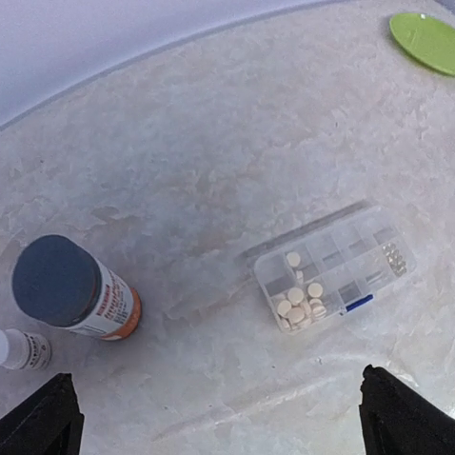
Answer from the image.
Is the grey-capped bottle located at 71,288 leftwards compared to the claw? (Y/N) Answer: Y
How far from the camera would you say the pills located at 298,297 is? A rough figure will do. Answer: 10 inches
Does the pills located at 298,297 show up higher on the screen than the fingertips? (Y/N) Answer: Y
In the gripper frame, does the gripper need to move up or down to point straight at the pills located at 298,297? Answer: down
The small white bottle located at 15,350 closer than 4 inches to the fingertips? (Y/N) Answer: N
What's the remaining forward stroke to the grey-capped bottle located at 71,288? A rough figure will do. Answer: 3 inches
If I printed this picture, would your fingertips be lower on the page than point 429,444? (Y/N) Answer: N
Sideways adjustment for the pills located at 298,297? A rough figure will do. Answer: 3 inches to the right
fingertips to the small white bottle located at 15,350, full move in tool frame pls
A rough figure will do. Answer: 6 inches to the left, then 4 inches down, then 3 inches forward
